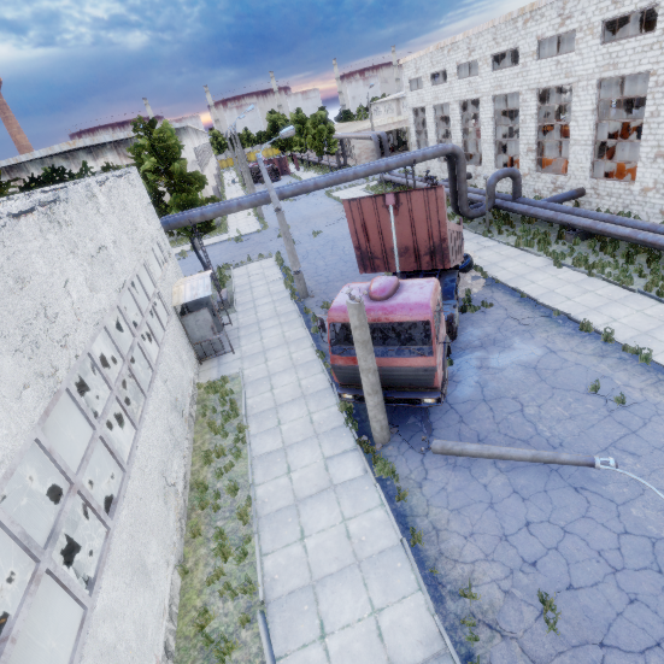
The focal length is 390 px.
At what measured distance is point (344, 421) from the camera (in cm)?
1201

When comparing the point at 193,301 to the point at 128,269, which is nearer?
the point at 128,269

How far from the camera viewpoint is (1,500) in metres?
12.5

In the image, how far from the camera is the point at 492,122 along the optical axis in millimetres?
27821

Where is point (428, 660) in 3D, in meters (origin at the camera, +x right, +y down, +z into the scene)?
(1.64, 5.51, 6.69)

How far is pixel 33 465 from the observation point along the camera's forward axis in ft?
44.6

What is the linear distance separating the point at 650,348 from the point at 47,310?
14893 millimetres

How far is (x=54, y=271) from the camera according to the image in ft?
25.6

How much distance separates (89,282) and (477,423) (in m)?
10.5

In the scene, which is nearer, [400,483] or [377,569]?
[377,569]

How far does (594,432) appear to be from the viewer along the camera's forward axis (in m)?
9.55

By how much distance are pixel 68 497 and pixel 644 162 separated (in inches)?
1010

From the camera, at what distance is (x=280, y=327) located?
1837 centimetres

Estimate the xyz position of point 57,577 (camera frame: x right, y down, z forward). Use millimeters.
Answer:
(-3703, 3306, 5550)

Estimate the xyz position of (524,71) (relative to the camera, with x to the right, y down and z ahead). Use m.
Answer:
(12.35, -16.68, 23.39)

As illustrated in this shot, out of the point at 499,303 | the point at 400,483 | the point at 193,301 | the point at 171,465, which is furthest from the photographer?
the point at 193,301

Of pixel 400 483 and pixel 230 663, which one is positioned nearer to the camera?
pixel 230 663

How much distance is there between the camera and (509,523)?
822 cm

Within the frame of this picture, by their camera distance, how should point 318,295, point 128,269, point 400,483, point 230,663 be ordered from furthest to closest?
point 318,295
point 128,269
point 400,483
point 230,663

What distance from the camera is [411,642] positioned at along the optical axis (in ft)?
22.7

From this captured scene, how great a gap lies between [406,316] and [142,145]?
20.0 meters

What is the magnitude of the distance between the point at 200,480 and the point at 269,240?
2451 centimetres

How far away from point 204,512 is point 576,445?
9557 millimetres
